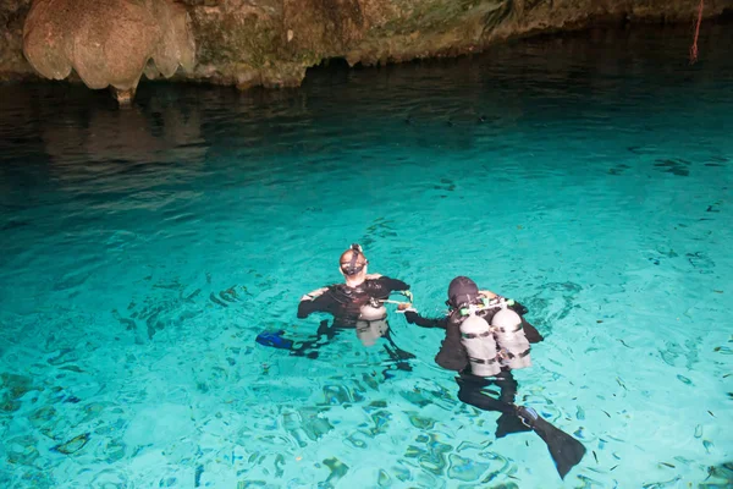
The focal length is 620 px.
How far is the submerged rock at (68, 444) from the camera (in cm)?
485.9
